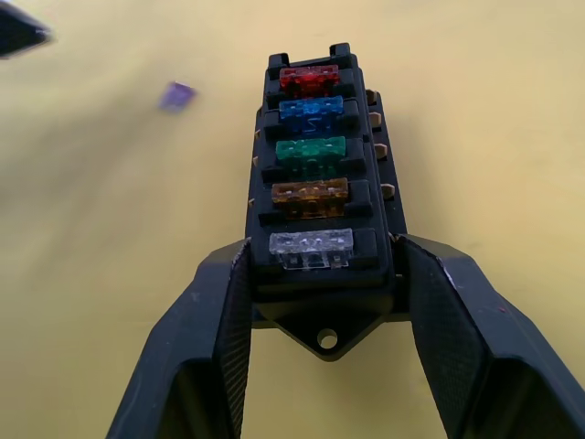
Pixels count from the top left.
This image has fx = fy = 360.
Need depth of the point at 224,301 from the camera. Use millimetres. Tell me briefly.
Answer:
I'd say 67 mm.
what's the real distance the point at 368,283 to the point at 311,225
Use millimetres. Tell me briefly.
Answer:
It comes to 22 mm.
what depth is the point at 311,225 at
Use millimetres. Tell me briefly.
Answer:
Around 99 mm.
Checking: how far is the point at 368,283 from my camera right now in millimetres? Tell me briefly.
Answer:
88 mm.
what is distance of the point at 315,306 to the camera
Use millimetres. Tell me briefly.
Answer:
It's roughly 93 mm from the lens.
